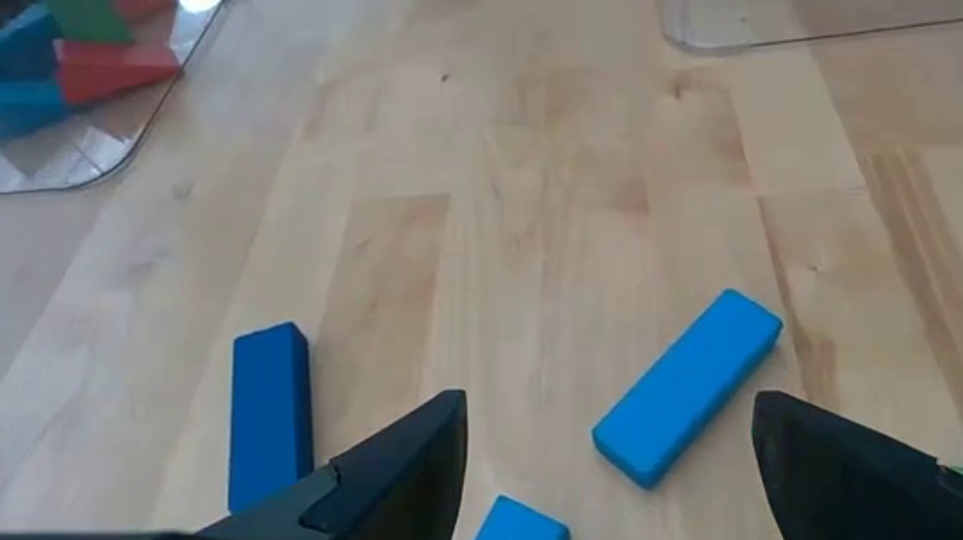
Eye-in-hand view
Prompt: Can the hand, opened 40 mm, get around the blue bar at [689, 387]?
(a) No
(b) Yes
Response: (b)

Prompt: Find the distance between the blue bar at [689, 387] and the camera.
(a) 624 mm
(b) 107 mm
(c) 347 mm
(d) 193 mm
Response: (d)

